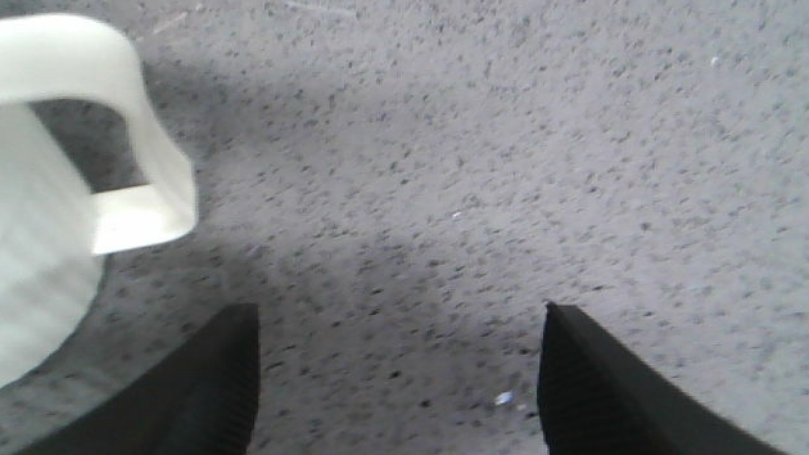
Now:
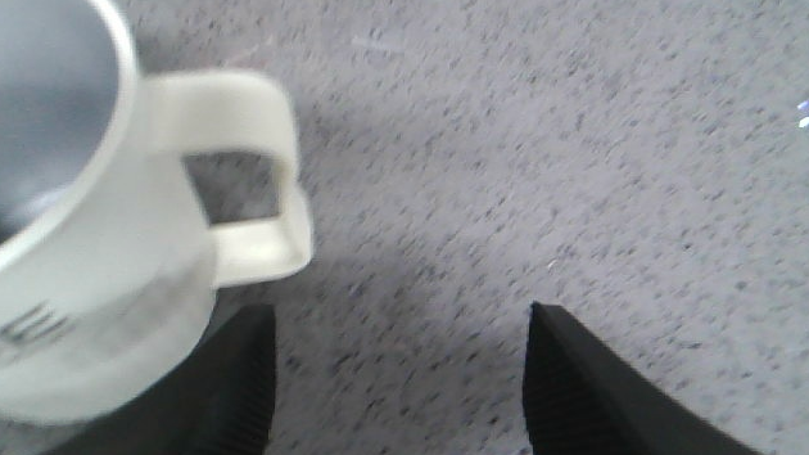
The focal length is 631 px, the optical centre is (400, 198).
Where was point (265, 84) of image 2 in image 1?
[106, 29]
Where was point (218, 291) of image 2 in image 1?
[104, 264]
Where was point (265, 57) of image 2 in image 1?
[158, 14]
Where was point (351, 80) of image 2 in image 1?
[252, 38]
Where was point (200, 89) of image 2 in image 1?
[21, 34]
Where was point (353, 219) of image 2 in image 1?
[252, 183]
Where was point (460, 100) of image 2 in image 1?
[368, 58]
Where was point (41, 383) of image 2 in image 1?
out of view
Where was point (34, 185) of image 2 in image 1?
out of view
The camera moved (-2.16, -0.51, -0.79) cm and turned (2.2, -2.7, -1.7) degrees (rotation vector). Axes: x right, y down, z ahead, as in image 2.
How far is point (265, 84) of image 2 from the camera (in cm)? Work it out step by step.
Same point in image 1: (106, 29)
Lens distortion: small
With the camera's turn undone = (106, 29) rotated by (-2.2, 2.7, 1.7) degrees = (149, 50)
Disparity in x = 149 − 265 = -116 px
Pixels from centre = 149 − 400 = -251 px
Depth = (focal length × move right − pixels from centre × move ahead) / disparity = (631 × (-2.16) − (-251) × (-0.79)) / (-116) = (-1362.96 − 198.29) / (-116) = -1561.25 / (-116) = 13.5 cm
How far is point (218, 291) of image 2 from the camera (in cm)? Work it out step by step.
Same point in image 1: (104, 264)
Lens distortion: small
With the camera's turn undone = (104, 264) rotated by (-2.2, 2.7, 1.7) degrees = (136, 279)
Disparity in x = 136 − 218 = -82 px
Pixels from centre = 136 − 400 = -264 px
Depth = (focal length × move right − pixels from centre × move ahead) / disparity = (631 × (-2.16) − (-264) × (-0.79)) / (-82) = (-1362.96 − 208.56) / (-82) = -1571.52 / (-82) = 19.2 cm
